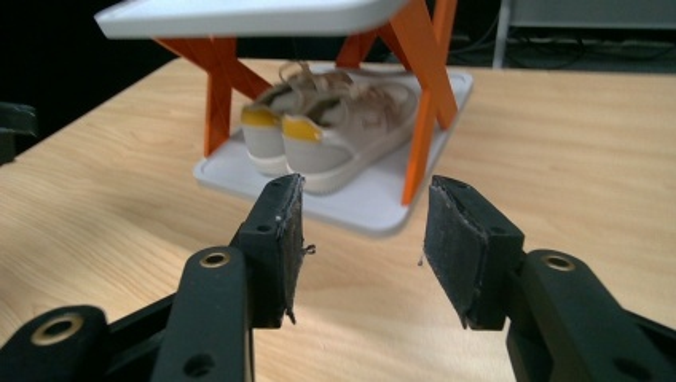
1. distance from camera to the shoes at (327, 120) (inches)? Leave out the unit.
11.5
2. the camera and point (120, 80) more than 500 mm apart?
Yes.
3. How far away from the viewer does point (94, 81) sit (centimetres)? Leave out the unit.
111.0
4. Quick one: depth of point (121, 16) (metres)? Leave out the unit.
0.243
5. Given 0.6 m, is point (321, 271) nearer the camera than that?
Yes.
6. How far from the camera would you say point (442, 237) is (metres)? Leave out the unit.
0.095
